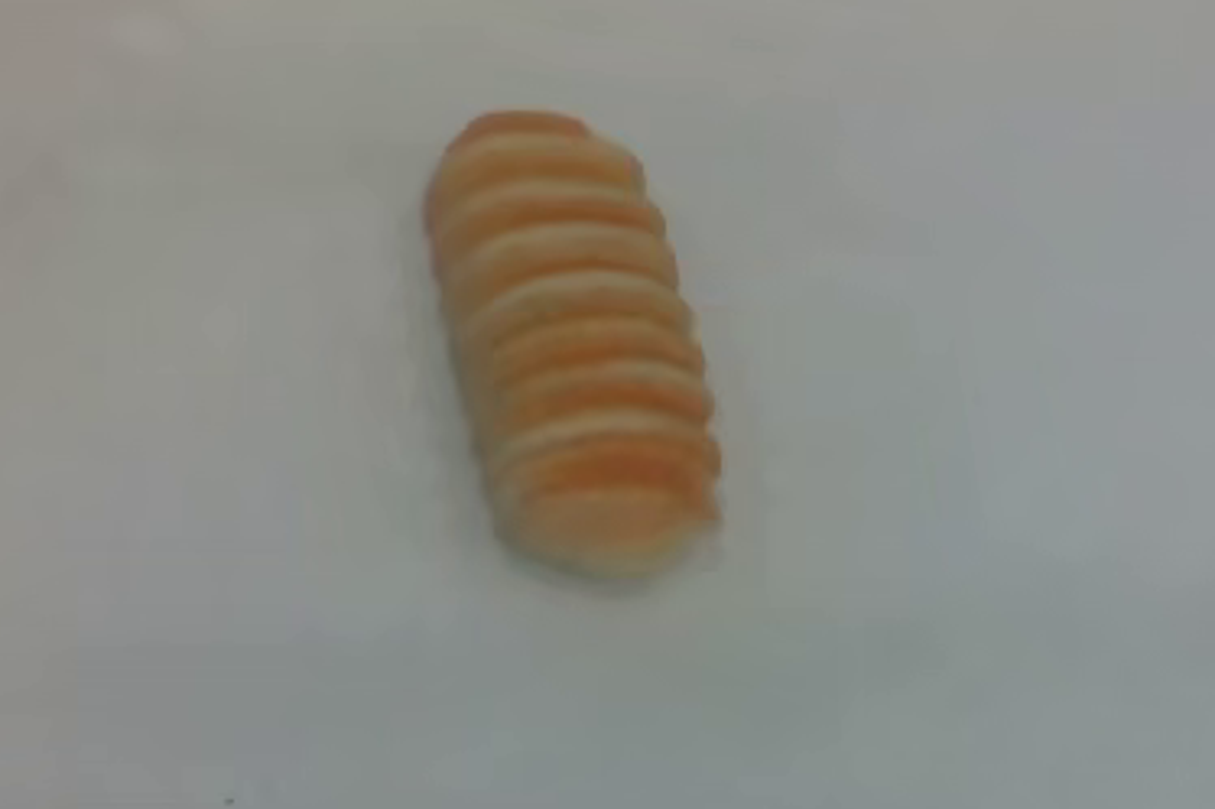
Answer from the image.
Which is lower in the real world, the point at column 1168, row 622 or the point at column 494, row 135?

It's the point at column 1168, row 622.

